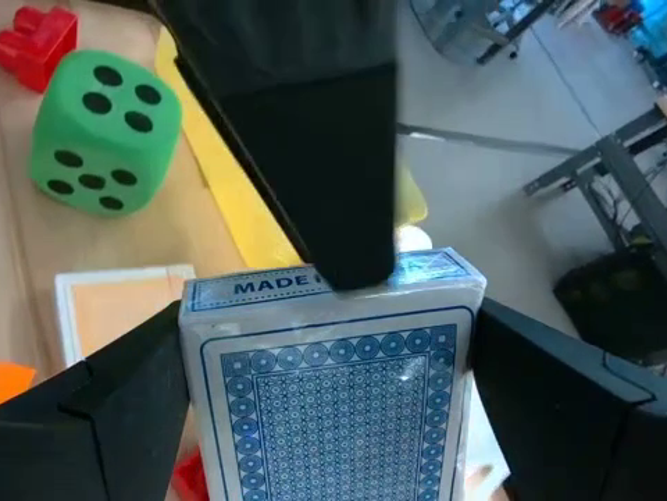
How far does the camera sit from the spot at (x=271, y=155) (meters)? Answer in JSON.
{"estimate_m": 0.07}
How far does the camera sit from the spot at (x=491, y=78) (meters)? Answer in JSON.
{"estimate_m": 3.47}
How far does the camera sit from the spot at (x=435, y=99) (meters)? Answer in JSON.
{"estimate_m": 2.80}
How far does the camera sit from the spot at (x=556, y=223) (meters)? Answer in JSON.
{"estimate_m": 2.99}
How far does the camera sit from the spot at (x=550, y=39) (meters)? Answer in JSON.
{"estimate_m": 4.22}
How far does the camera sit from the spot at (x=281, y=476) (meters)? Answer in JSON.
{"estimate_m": 0.10}
